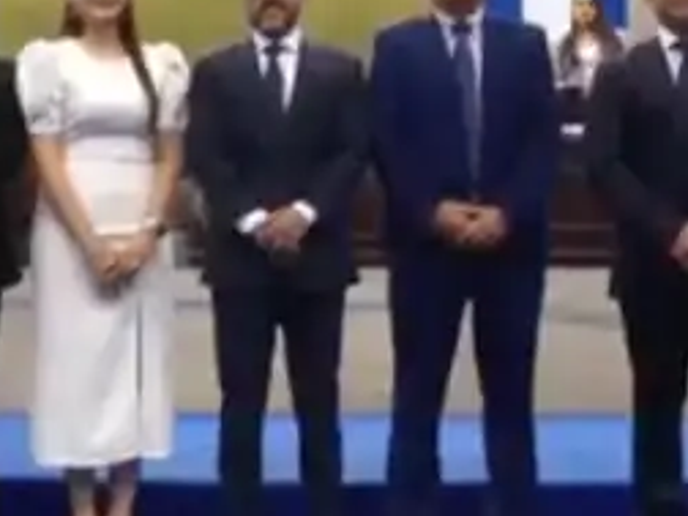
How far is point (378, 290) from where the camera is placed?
21.1ft

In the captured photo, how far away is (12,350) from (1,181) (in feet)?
7.68

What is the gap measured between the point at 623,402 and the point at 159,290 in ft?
8.42

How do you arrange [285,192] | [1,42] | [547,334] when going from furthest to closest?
[1,42], [547,334], [285,192]

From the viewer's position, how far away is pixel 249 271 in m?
3.33

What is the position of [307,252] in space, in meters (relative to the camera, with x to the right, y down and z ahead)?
(-0.07, -0.01, 3.32)

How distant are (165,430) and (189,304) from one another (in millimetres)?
2817

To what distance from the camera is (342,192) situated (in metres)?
3.34

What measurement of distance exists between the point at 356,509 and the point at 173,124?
100 centimetres

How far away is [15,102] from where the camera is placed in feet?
11.1

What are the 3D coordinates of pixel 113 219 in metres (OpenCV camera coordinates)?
(-0.47, -0.08, 3.35)

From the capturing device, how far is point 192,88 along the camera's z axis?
3.39 m

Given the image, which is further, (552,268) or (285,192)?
(552,268)

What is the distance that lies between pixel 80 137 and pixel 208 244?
0.34 metres

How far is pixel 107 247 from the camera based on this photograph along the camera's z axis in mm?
3306

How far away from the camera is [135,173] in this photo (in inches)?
133

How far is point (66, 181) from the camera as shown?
3.31m

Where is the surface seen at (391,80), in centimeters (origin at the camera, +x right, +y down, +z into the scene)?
(10, -36, 340)

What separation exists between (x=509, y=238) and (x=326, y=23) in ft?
24.4

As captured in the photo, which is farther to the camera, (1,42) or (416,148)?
(1,42)

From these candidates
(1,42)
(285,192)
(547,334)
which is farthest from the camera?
(1,42)

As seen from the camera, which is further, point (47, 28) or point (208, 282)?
point (47, 28)

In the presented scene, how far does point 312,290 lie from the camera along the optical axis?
334 cm
